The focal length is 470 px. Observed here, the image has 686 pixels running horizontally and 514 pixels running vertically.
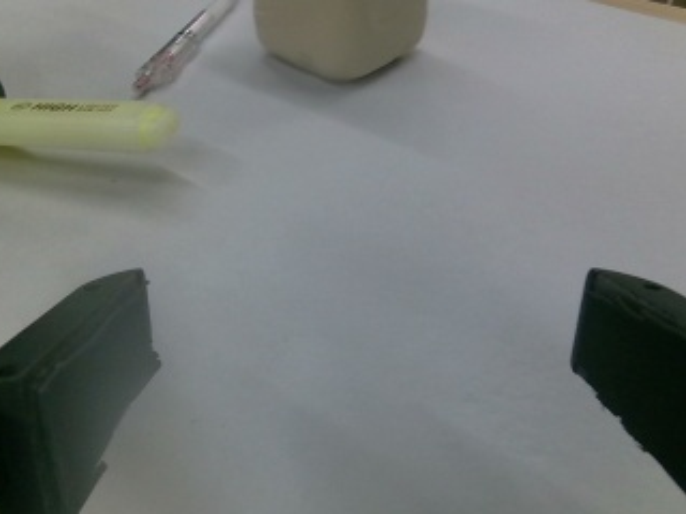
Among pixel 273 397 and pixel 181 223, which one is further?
pixel 181 223

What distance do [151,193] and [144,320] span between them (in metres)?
0.122

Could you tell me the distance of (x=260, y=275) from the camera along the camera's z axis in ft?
0.535

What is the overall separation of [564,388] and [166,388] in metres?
0.117

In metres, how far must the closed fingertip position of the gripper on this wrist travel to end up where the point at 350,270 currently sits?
0.054

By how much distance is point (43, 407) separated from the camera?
5.6 cm

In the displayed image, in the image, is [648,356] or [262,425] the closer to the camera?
[648,356]

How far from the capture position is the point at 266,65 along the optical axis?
10.55 inches

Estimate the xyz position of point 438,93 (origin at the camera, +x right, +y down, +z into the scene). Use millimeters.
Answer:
(51, -88, 253)

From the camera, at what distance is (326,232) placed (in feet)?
0.586

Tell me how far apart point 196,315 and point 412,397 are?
7.3 centimetres

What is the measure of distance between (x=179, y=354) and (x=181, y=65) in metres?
0.194

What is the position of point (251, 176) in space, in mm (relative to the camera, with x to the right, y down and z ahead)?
(-39, -35, 199)

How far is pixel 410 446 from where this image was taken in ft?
0.412

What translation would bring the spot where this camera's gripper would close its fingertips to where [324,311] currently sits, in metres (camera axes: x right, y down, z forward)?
(-0.009, 0.012, 0.041)

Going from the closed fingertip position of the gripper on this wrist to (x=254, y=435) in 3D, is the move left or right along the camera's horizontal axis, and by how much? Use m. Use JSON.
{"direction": "left", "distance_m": 0.027}

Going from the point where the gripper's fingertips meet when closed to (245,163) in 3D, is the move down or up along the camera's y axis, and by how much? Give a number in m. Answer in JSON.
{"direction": "up", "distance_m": 0.048}

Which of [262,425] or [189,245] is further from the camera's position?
[189,245]

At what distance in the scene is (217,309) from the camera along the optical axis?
15.2 cm

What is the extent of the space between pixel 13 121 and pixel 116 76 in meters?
0.091

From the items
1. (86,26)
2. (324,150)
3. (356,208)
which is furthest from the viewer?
(86,26)

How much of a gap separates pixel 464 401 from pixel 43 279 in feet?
0.476

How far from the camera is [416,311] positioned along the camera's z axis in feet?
0.511

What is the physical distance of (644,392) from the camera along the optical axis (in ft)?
0.255

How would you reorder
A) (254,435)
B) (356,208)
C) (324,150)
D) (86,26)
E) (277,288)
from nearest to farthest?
(254,435)
(277,288)
(356,208)
(324,150)
(86,26)

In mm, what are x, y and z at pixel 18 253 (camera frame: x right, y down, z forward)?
(-120, -1, 165)

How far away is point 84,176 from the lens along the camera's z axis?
0.196m
